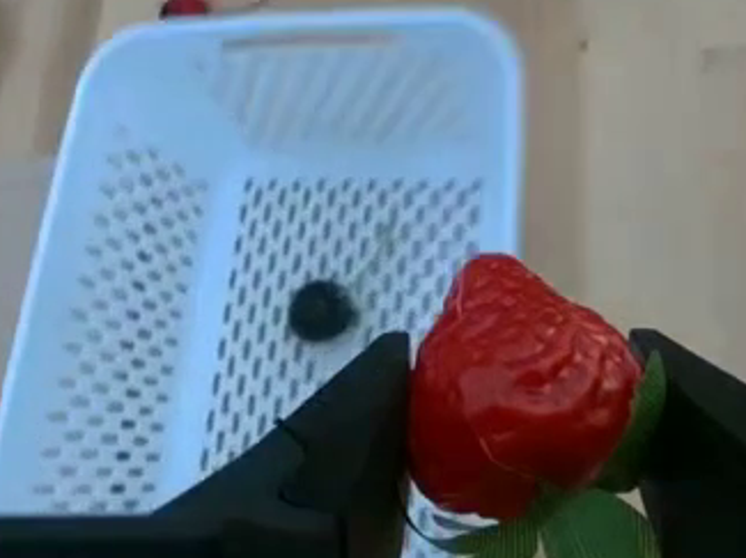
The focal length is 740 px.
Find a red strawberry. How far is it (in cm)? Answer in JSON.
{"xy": [513, 377], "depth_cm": 9.7}
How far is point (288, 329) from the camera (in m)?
0.310
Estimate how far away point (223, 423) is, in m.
0.302
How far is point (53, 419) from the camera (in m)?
0.243
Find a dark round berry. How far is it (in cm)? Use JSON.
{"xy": [322, 311], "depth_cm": 30.1}
